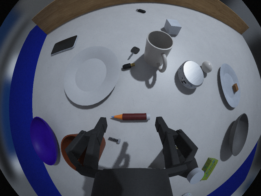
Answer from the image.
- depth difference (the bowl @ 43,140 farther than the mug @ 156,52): 4.5 centimeters.
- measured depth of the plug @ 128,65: 25.0 centimeters.
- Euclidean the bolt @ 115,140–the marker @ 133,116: 8.0 centimeters.
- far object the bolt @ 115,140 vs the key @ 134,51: The key.
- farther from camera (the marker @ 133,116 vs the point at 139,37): The point at 139,37.
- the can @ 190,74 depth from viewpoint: 21.5 centimeters.
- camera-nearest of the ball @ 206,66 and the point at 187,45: The ball @ 206,66.
